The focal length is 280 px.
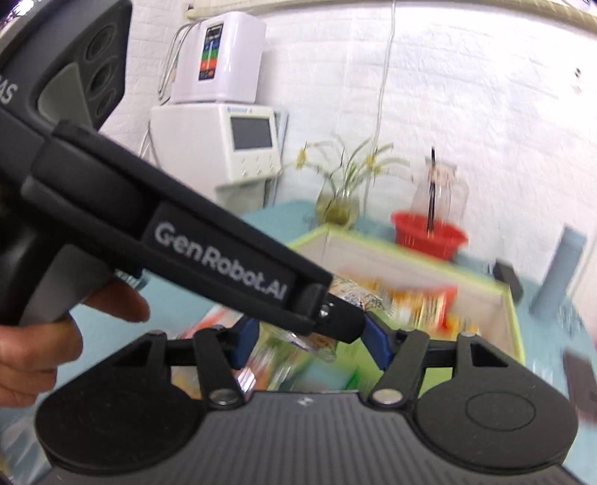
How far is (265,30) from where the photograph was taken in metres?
0.640

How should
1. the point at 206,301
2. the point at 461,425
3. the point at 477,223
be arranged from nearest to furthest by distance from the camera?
1. the point at 461,425
2. the point at 206,301
3. the point at 477,223

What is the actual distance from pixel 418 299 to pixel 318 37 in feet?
2.566

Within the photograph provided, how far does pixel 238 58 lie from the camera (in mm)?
618

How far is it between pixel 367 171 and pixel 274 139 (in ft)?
1.119

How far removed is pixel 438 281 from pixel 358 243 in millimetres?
125

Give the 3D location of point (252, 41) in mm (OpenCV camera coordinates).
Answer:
(-160, -595, 627)

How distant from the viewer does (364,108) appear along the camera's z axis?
2.197ft

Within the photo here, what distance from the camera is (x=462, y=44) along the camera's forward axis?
0.468 metres

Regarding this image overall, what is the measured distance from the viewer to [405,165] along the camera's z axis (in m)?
0.661

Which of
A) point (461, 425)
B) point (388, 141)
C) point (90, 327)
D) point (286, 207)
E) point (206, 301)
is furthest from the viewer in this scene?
point (286, 207)

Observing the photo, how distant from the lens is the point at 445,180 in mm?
530

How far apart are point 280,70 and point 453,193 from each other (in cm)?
64.2

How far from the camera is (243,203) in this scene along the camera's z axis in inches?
32.81

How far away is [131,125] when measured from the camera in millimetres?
814

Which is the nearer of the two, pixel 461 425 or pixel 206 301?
pixel 461 425

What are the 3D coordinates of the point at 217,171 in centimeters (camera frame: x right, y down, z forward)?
(-23.6, -20.3, 68.6)

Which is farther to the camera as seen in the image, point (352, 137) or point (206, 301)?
point (352, 137)

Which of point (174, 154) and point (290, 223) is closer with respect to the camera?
point (290, 223)

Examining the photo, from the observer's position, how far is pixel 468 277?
31.9 cm

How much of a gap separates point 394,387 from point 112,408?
0.219 feet

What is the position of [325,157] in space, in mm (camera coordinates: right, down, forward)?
(51, -263, 771)

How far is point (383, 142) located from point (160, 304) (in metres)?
0.633
